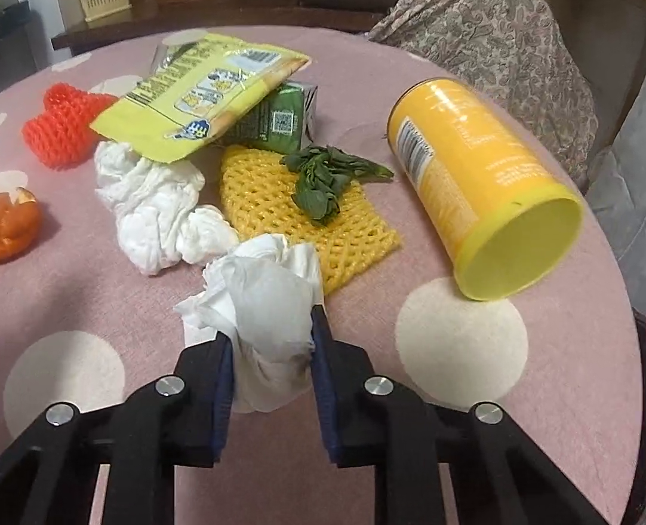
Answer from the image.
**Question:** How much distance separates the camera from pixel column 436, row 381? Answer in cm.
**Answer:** 14.9 cm

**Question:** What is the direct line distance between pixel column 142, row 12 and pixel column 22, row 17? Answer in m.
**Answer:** 0.332 m

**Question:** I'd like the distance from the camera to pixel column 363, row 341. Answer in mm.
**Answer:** 160 mm

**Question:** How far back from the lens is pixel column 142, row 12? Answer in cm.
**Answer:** 62.4 cm

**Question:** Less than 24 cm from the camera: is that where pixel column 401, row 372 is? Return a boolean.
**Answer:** true

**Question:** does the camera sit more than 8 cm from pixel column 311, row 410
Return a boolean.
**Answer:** true

